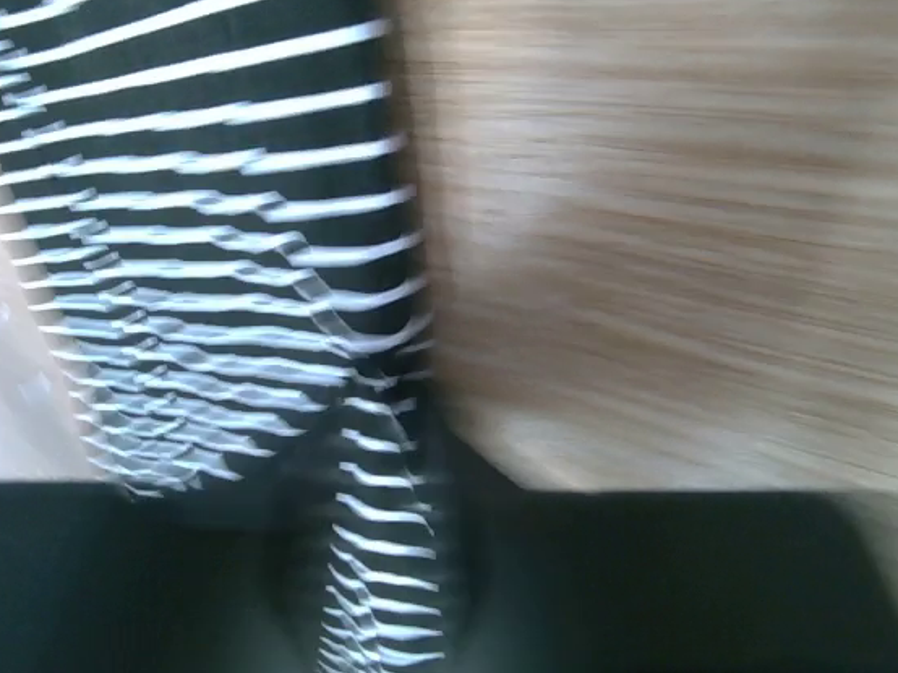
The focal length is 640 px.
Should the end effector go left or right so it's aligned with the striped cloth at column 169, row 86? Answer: Left.
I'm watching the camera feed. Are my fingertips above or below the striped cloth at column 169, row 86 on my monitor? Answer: Below.
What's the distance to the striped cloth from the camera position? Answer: Approximately 0.142 m.
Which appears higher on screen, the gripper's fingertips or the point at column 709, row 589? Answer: The gripper's fingertips.
